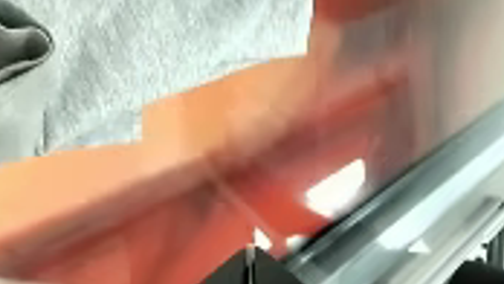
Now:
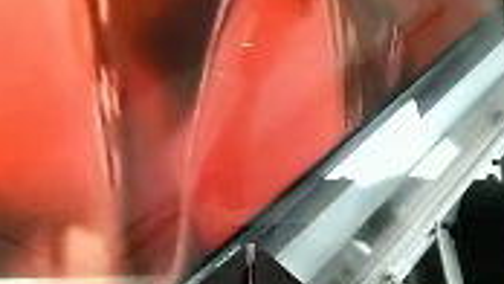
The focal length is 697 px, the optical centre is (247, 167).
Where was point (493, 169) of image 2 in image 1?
[481, 252]
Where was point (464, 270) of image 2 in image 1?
out of view
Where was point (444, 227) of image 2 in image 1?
out of view
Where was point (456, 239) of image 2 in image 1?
out of view
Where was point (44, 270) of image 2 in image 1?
out of view
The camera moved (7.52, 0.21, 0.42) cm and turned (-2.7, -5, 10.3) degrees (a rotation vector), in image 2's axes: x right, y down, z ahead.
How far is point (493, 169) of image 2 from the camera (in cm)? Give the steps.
Same point in image 1: (481, 252)
Lens distortion: small
With the camera's turn undone = (481, 252) rotated by (2.7, 5, -10.3) degrees = (559, 171)
Shift in x = 559 - 493 = 66 px
Pixels from centre = 559 - 247 = 312 px
Depth = (focal length * move right - pixels from centre * move ahead) / shift = (697 * 7.52 - 312 * 0.42) / 66 = (5241.44 - 131.04) / 66 = 5110.4 / 66 = 77.4 cm
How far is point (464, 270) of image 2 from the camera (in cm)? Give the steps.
Same point in image 1: out of view, so can't triangulate
Depth by eye ≈ 73.0 cm
